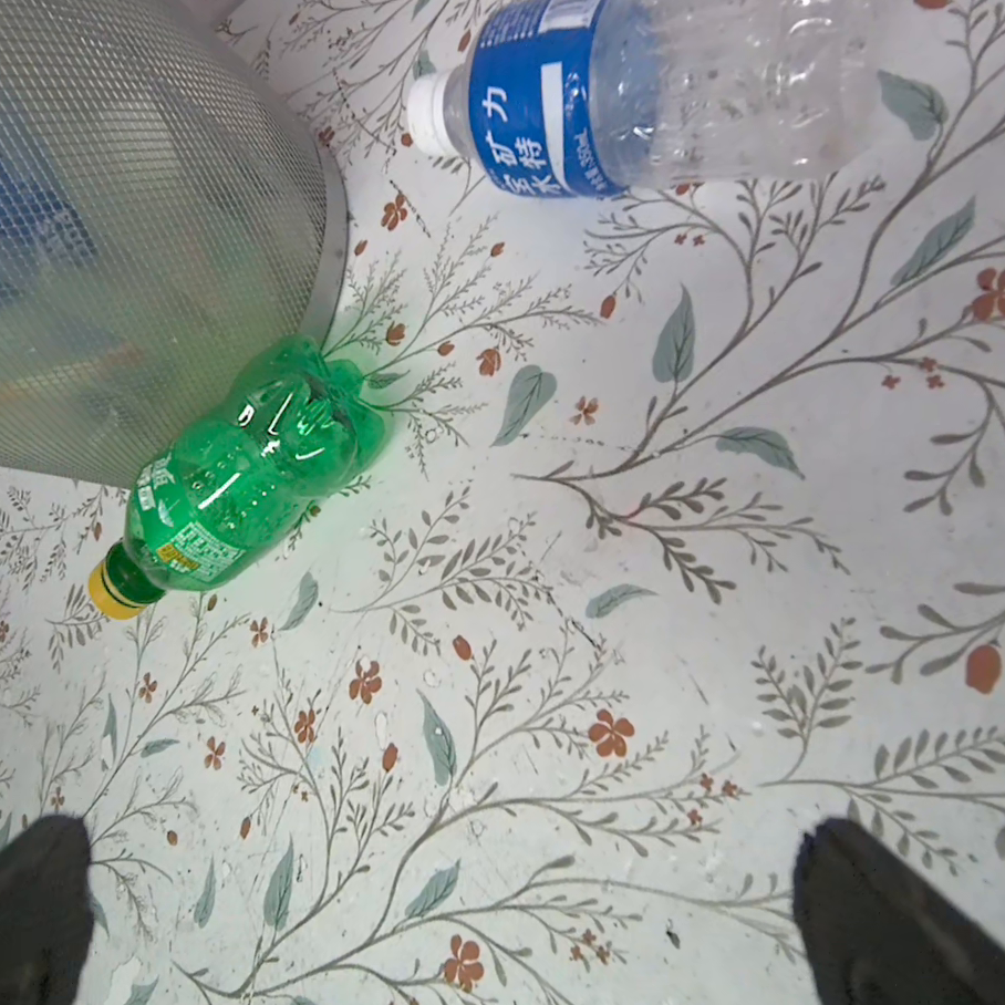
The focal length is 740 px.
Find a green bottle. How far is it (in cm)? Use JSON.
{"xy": [246, 472], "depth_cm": 29.4}
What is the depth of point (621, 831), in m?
0.229
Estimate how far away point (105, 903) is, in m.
0.359
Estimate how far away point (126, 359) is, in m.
0.308
